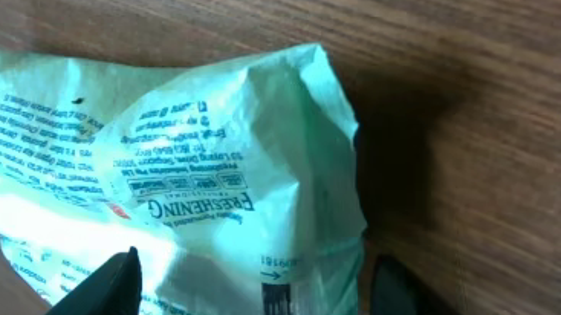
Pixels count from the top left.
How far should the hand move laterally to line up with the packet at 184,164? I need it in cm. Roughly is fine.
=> From here, 1 cm left.
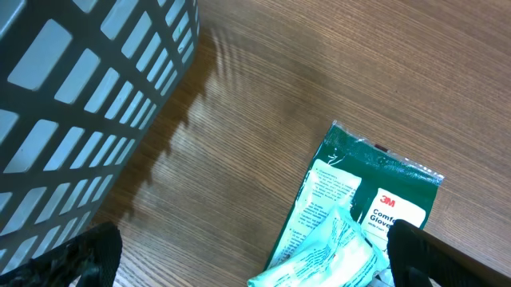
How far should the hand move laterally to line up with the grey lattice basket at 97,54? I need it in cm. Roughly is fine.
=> From here, 7 cm left.
